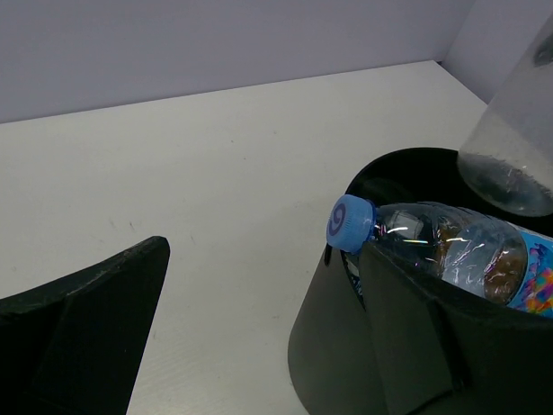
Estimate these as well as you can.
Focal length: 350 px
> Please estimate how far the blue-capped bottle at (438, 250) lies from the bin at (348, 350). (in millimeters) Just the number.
92
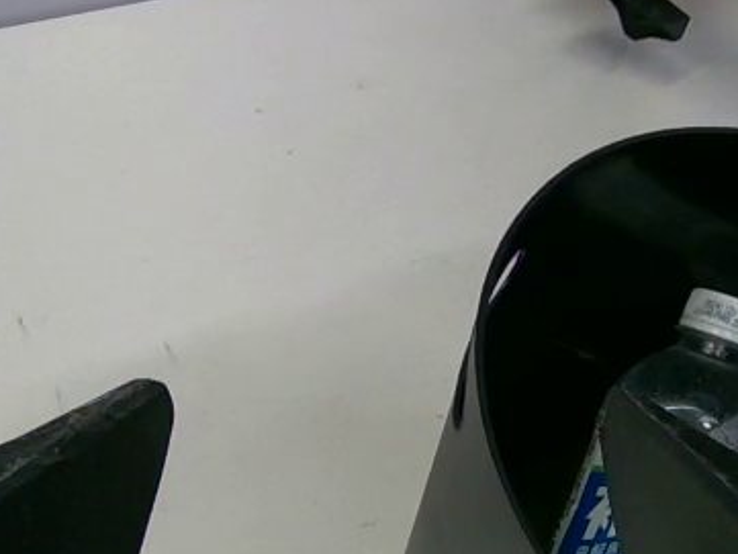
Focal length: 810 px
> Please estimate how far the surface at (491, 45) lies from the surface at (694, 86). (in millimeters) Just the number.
173
